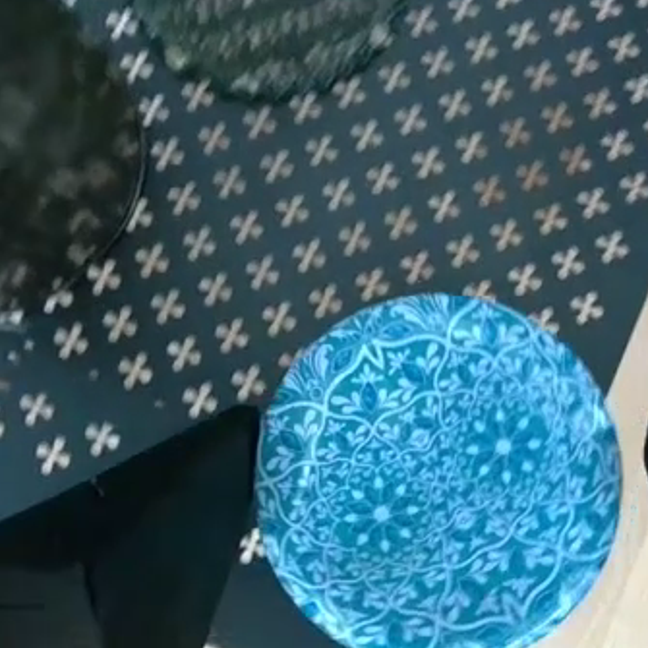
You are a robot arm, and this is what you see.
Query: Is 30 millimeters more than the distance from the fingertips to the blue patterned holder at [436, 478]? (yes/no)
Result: Yes
